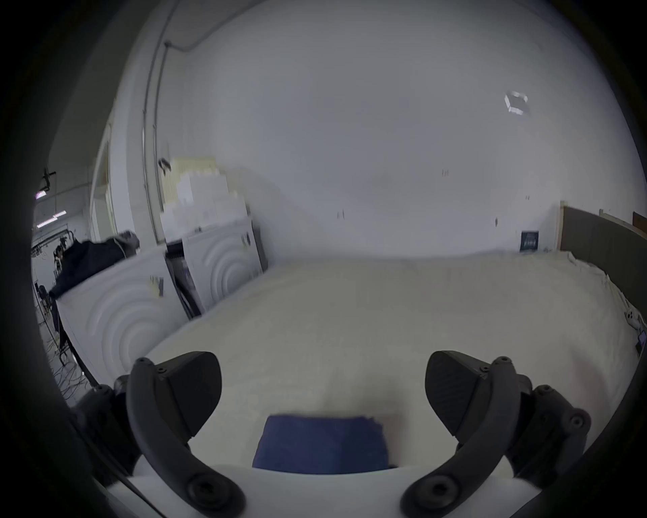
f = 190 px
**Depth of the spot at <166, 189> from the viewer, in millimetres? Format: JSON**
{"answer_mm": 936}

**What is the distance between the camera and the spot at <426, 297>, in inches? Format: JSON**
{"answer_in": 24.3}

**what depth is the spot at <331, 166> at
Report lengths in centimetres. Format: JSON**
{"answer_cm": 105.8}

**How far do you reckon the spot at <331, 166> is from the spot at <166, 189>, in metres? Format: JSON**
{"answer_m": 1.105}

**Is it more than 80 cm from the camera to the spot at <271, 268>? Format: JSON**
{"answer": true}

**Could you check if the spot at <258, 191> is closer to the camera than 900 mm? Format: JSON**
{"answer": false}

